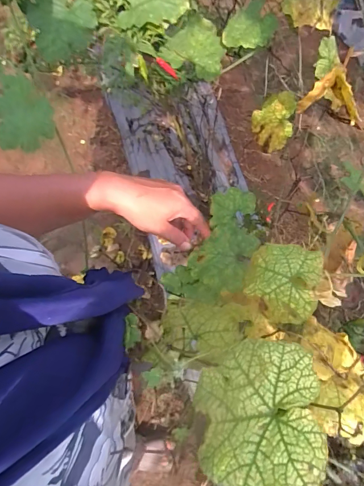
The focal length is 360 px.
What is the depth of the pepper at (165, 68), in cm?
53.1
